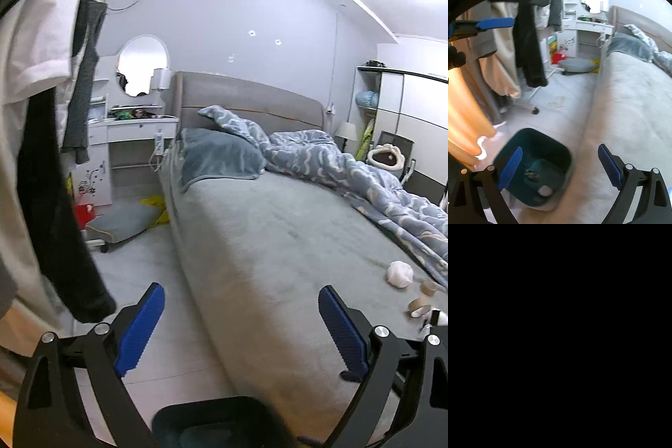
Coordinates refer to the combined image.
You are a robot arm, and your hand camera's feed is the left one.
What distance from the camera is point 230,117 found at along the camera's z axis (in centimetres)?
121.4

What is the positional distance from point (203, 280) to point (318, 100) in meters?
2.28

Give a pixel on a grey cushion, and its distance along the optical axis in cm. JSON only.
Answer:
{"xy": [121, 224], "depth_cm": 113.3}

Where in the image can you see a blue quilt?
[397, 193]

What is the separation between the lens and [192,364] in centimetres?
58.7

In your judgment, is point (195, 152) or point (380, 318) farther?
point (195, 152)

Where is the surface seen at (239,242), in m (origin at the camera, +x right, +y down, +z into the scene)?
(0.038, 0.045, 0.510)

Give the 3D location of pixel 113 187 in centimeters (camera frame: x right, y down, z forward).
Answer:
(-89.8, -29.6, 154.0)

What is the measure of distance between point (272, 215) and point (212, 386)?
1.884ft

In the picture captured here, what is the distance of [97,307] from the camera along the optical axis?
37.9cm

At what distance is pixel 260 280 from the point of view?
402mm

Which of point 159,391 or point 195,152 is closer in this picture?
point 159,391

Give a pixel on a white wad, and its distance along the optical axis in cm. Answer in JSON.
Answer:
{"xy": [399, 273], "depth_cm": 34.2}

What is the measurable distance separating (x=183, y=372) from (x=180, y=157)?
3.128 feet

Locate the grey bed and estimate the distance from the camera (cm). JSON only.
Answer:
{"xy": [276, 241], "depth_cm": 49.5}

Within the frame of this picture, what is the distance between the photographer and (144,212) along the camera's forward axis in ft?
4.25

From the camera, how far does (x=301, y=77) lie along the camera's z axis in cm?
171.8

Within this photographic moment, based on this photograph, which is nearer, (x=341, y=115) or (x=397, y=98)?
(x=397, y=98)

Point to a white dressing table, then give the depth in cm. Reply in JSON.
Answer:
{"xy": [132, 138], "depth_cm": 123.9}

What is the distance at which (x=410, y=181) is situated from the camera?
1.51 meters

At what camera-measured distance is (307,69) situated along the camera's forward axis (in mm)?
1689

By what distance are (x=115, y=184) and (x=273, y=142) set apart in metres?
1.34
